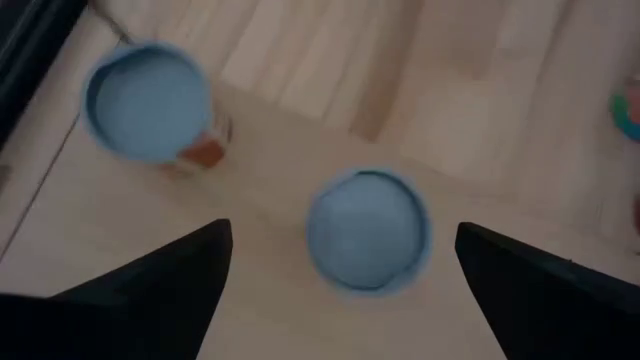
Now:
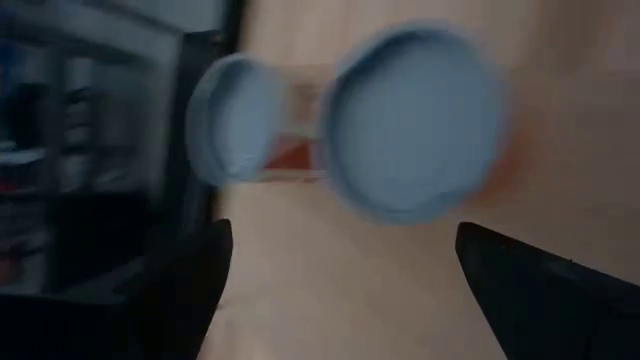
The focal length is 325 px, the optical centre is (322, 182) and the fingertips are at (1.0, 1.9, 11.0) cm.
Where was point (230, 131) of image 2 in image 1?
[119, 105]
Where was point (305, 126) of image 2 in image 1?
[218, 132]
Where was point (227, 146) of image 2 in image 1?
[113, 119]
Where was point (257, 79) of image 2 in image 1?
[181, 76]
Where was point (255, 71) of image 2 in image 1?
[180, 68]
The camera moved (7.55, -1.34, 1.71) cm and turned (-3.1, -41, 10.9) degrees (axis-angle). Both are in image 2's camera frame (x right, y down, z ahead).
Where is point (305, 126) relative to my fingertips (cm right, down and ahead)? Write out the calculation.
Same point in image 1: (218, 132)
Lens distortion: small
Without the rotation = (218, 132) rotated by (3.1, 41, -10.9) degrees = (450, 109)
Disparity in x = 450 - 305 = 145 px
Pixels from centre = 450 - 322 = 128 px
Depth = (focal length * move right - pixels from centre * move ahead) / disparity = (325 * 7.55 - 128 * 1.71) / 145 = (2453.75 - 218.88) / 145 = 2234.87 / 145 = 15.4 cm
Right of the camera = (x - centre x) * depth / focal length = (305 - 322) * 15.4 / 325 = -0.8 cm
Down from the camera = (y - centre y) * depth / focal length = (126 - 182) * 15.4 / 325 = -2.7 cm
Offset = (right, down, depth) - fingertips = (-0.8, -2.7, 15.4) - (1.0, 1.9, 11.0) = (-1.8, -4.6, 4.4) cm
Between the fingers? no
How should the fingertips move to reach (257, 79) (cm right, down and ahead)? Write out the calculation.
Same point in image 1: (181, 76)
Lens distortion: small
Without the rotation = (181, 76) rotated by (3.1, 41, -10.9) degrees = (404, 68)
Disparity in x = 404 - 257 = 147 px
Pixels from centre = 404 - 322 = 82 px
Depth = (focal length * move right - pixels from centre * move ahead) / disparity = (325 * 7.55 - 82 * 1.71) / 147 = (2453.75 - 140.22) / 147 = 2313.53 / 147 = 15.7 cm
Right of the camera = (x - centre x) * depth / focal length = (257 - 322) * 15.7 / 325 = -3.1 cm
Down from the camera = (y - centre y) * depth / focal length = (79 - 182) * 15.7 / 325 = -5.0 cm
Offset = (right, down, depth) - fingertips = (-3.1, -5.0, 15.7) - (1.0, 1.9, 11.0) = (-4.1, -6.9, 4.7) cm
Between the fingers? no
